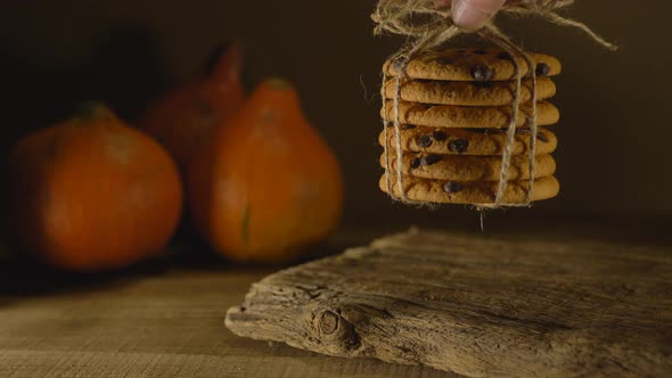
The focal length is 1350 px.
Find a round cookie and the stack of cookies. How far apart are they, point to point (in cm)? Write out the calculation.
Round cookie: at (467, 141), depth ≈ 48.7 cm
Stack of cookies: at (468, 126), depth ≈ 48.5 cm
Gap across the image ≈ 0.5 cm
Depth gap = 48.7 - 48.5 = 0.2 cm
Distance = √(gap across the image² + depth gap²) = √(0.5² + 0.2²) = 0.5 cm
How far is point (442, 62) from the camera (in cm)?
48.7
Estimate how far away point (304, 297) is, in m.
0.540
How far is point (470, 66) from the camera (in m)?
0.483
